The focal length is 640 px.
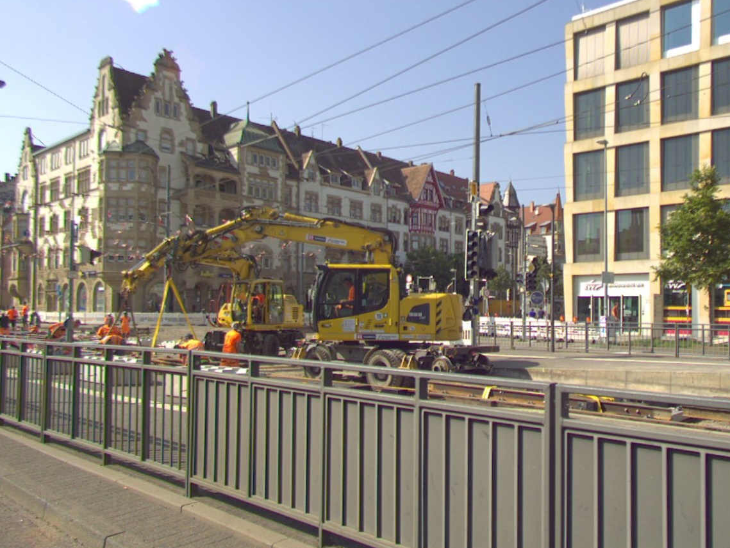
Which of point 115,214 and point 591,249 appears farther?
point 115,214

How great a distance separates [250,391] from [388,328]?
6.32 m

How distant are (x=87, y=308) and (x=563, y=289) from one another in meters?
45.6

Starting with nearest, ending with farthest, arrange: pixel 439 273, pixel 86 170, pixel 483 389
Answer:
pixel 483 389 → pixel 86 170 → pixel 439 273

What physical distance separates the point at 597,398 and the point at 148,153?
5791cm

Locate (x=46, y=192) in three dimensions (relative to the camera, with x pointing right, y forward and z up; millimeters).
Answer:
(-34726, 75658, 8667)

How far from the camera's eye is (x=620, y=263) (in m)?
36.0

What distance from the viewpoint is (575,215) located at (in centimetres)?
3826

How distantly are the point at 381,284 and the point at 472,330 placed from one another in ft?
12.5

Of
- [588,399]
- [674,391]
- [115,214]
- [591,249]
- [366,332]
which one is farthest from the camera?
[115,214]

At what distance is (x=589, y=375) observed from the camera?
13.8m

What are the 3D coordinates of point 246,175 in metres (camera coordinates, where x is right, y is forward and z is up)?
(-11.90, 67.84, 9.78)

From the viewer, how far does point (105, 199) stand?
2415 inches

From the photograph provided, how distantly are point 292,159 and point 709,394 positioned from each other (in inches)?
2680

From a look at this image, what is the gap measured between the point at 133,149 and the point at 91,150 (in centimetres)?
738

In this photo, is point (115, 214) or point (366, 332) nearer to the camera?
point (366, 332)

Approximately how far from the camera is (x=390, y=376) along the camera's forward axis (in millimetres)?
14895

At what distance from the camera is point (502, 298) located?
74611 millimetres

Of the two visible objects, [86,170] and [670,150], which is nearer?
[670,150]

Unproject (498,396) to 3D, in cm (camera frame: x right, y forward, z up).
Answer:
(269, 1251, -239)

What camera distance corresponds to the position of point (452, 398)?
13.3m

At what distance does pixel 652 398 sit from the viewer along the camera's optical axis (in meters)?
11.5

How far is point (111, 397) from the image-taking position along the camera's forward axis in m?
10.7
